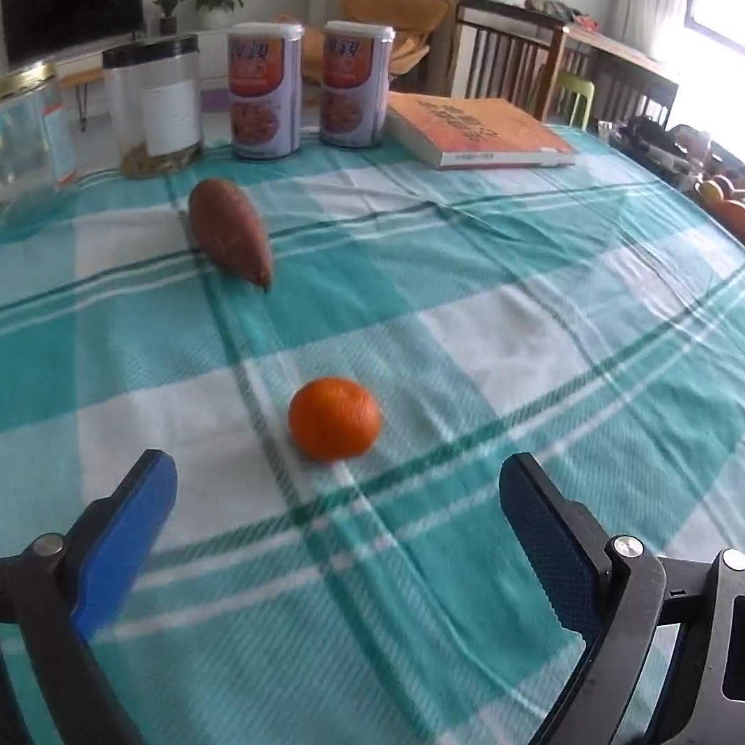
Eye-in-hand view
Operator: Which direction should the orange at x=334, y=419 be pushed, away from the camera or toward the camera, so it ends up the same distance from the lens as the sweet potato?
Robot: away from the camera
Operator: Does reaching the orange at x=334, y=419 with the camera take a longer move than reaching the sweet potato?
Robot: no
